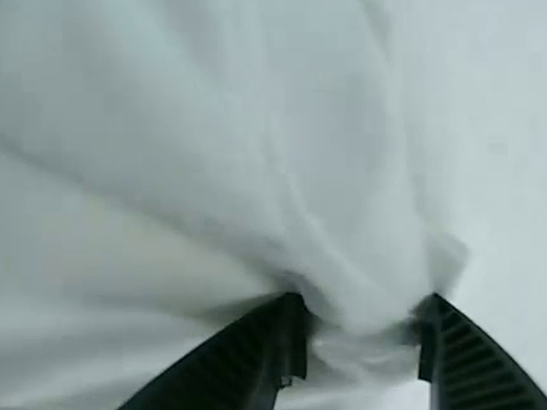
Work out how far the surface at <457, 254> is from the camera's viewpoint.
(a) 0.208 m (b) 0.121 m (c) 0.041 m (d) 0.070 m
(b) 0.121 m
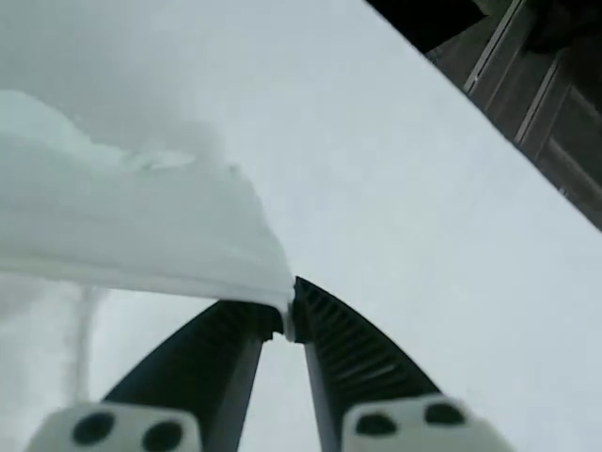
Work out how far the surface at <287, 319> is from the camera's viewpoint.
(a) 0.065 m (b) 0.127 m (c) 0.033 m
(b) 0.127 m
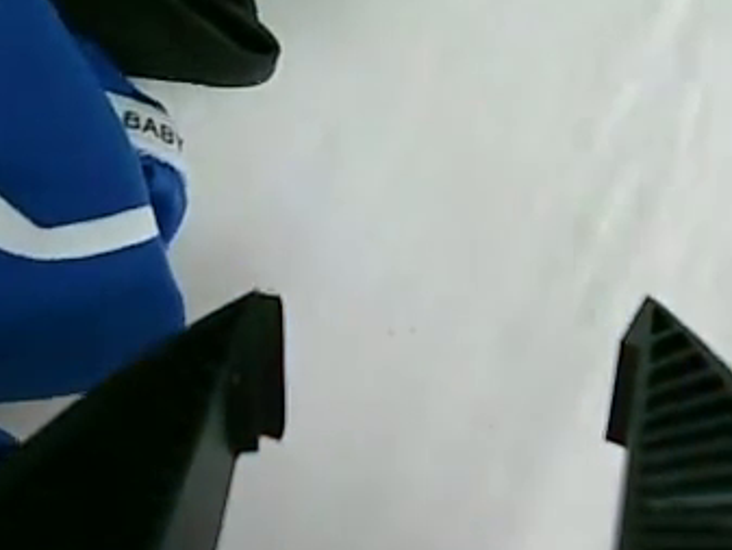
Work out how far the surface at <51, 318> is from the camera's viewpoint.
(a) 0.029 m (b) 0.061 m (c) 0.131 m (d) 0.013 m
(c) 0.131 m
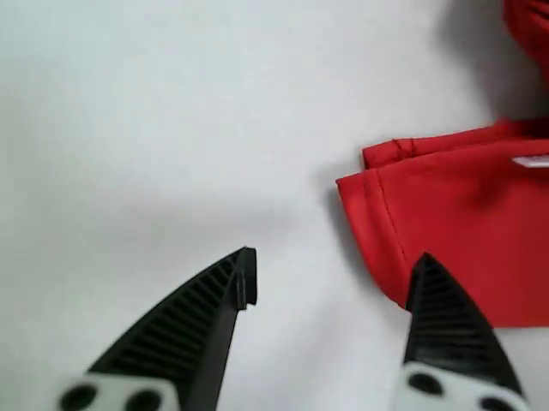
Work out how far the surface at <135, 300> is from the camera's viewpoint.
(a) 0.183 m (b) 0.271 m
(a) 0.183 m
